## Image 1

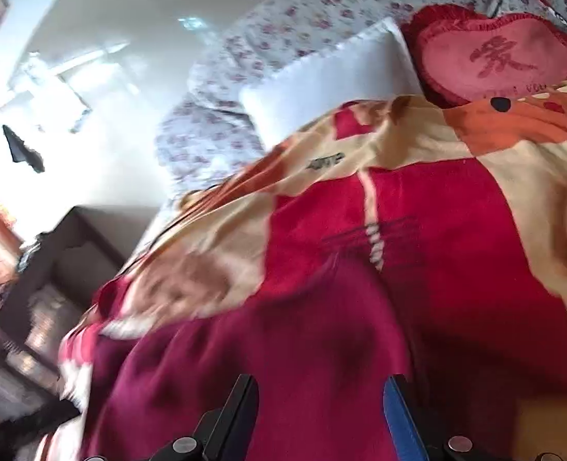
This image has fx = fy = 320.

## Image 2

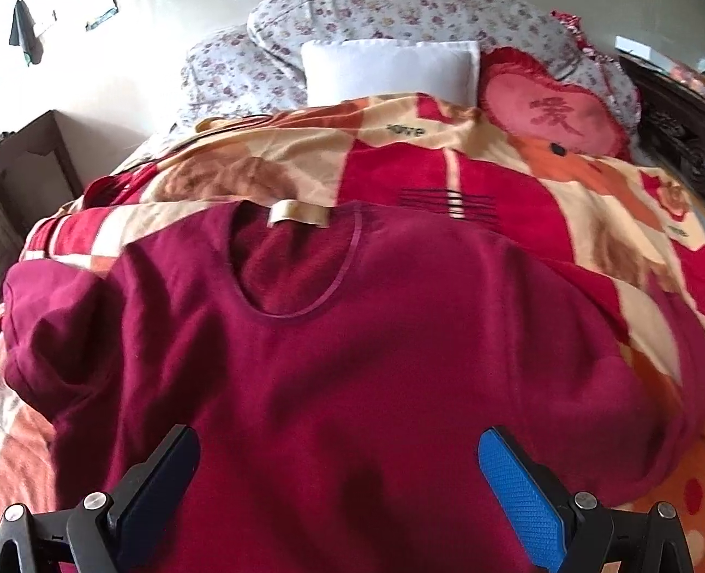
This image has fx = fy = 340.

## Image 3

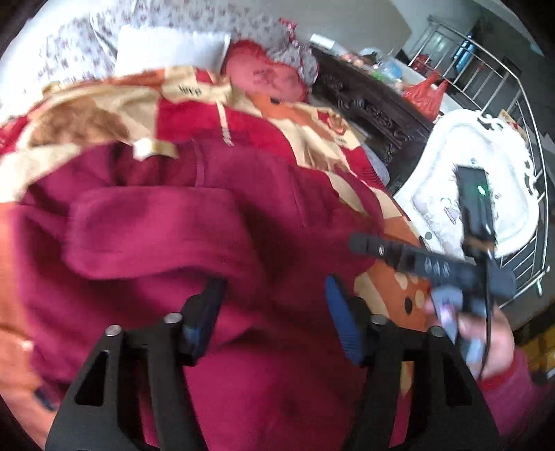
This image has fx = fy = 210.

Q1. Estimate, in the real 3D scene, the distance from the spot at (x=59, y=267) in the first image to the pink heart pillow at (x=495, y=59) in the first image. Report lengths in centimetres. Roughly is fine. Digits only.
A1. 252

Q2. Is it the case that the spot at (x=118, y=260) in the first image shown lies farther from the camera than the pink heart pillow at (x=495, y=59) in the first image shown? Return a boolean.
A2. true

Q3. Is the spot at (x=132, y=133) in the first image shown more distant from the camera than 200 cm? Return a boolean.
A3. false

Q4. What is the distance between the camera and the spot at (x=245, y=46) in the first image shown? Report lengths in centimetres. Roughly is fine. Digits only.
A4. 74

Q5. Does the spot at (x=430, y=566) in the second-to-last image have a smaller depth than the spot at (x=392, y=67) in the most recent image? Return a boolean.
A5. true

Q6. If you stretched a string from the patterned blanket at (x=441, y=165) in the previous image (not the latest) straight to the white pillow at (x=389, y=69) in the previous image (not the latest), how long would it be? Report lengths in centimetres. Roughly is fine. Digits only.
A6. 39

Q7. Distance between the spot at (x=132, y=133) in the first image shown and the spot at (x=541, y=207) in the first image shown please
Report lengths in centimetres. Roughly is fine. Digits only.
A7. 144

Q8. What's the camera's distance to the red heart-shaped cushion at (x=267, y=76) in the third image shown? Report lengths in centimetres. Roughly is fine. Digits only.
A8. 68

